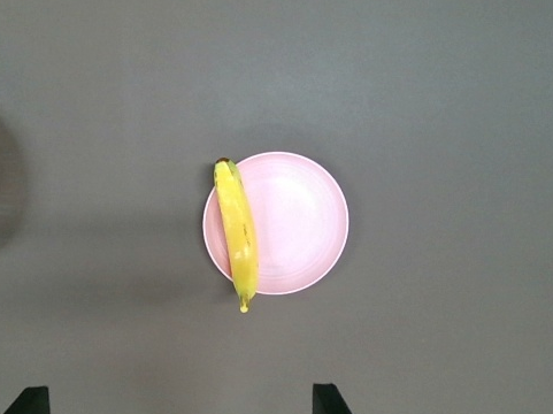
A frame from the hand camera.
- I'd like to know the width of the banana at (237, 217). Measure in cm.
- 3.9 centimetres
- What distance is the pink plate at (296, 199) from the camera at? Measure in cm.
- 61.2 centimetres
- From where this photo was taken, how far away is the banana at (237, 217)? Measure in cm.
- 56.8 centimetres
